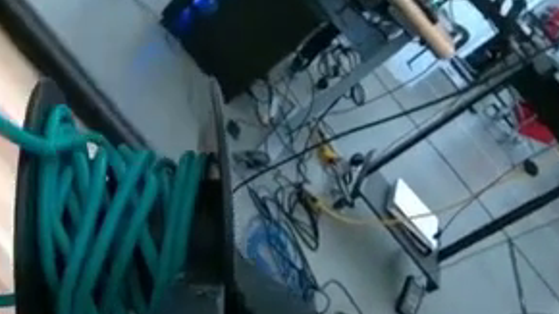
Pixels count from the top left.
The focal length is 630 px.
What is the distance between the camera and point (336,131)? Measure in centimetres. 311.0 centimetres
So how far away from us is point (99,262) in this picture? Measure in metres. 0.100 metres
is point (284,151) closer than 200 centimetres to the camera nope
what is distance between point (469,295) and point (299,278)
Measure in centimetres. 151.8 centimetres
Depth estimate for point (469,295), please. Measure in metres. 3.314 metres
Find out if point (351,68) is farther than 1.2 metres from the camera yep
